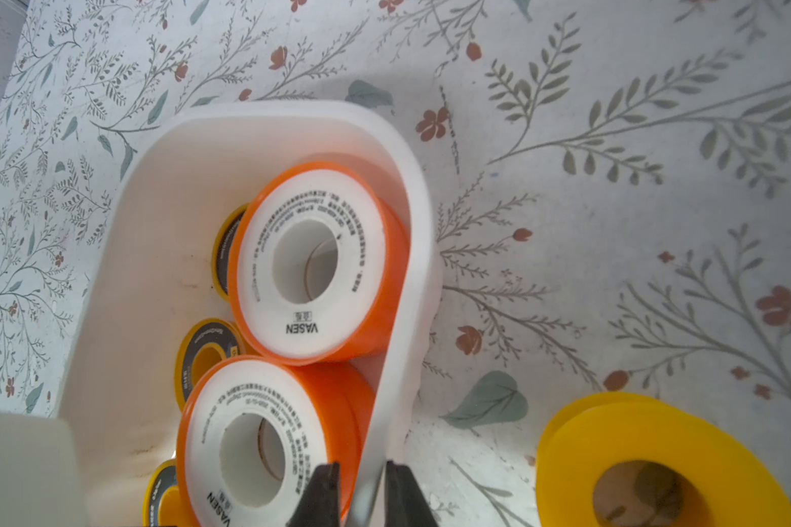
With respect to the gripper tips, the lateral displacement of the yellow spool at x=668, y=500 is 10.1cm right.
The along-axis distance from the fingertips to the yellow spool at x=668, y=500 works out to 1.0cm.
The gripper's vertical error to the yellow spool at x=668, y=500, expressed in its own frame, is 2.0cm down.
